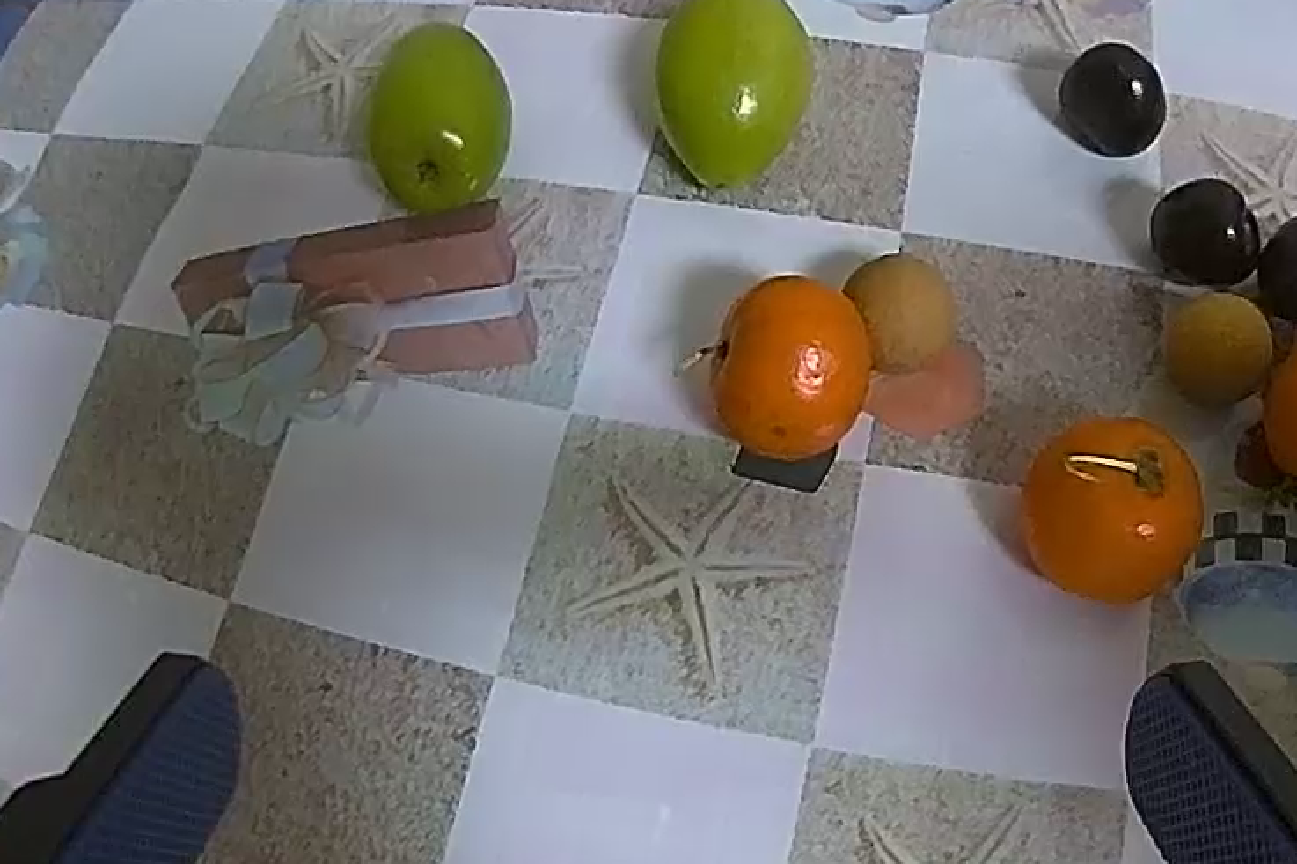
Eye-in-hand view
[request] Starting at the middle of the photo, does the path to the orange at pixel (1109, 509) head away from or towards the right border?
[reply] towards
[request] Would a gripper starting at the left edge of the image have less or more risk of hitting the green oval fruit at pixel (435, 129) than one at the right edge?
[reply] more
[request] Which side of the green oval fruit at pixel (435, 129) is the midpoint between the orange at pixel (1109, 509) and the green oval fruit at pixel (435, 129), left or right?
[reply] right
